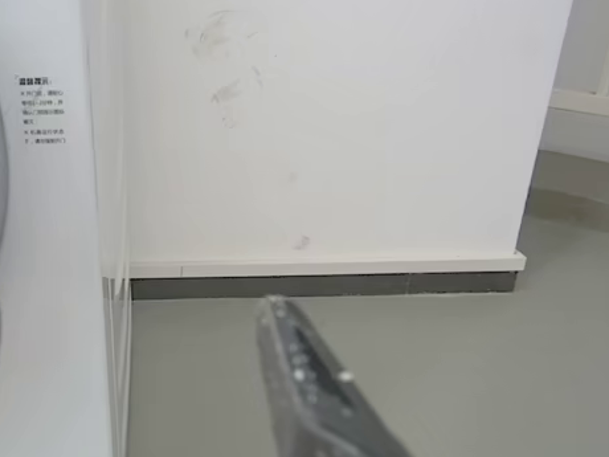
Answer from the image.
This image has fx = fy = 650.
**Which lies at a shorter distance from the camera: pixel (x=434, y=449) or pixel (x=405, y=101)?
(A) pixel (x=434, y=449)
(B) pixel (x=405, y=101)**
A

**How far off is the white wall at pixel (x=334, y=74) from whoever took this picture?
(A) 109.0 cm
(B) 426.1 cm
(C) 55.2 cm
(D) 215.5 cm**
A

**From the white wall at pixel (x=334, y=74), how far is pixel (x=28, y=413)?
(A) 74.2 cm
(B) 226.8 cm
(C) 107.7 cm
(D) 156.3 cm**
A

